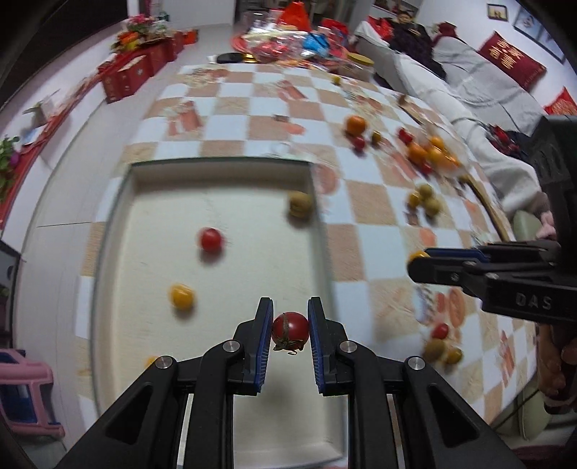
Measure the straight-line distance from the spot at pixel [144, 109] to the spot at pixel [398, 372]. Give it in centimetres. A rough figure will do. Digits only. 180
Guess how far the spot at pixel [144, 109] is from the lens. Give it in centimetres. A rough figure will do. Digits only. 109
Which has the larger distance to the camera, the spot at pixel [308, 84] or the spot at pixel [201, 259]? spot at pixel [308, 84]
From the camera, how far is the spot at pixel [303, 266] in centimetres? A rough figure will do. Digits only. 21
